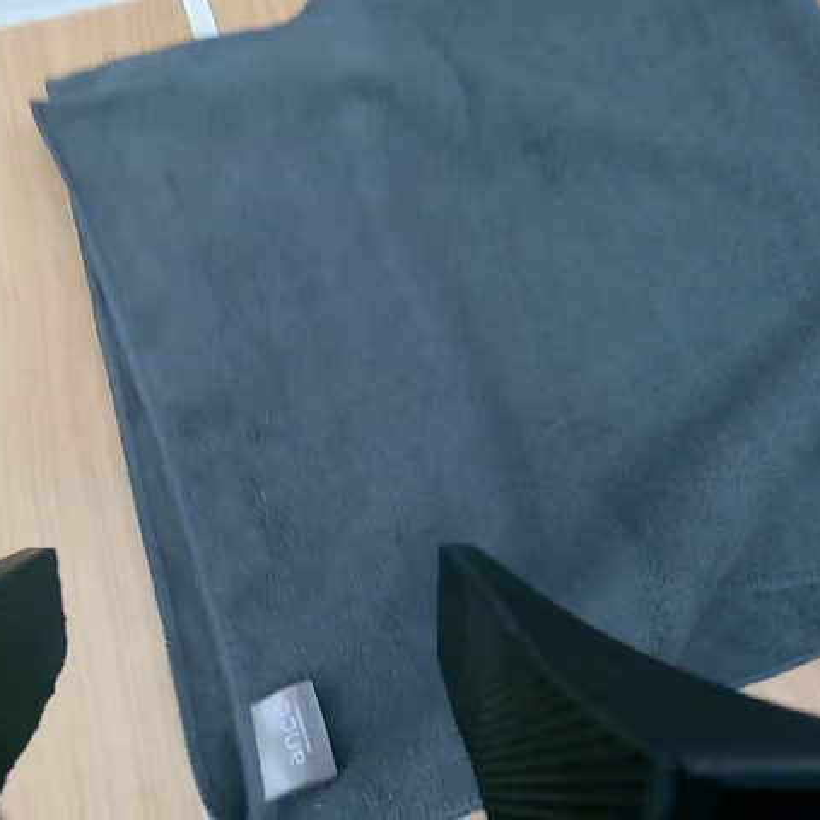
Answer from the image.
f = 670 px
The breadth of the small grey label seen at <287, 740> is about 0.03 m.
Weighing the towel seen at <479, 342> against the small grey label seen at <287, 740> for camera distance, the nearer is the small grey label.
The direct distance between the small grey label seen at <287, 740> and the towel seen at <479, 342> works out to 0.18 m.
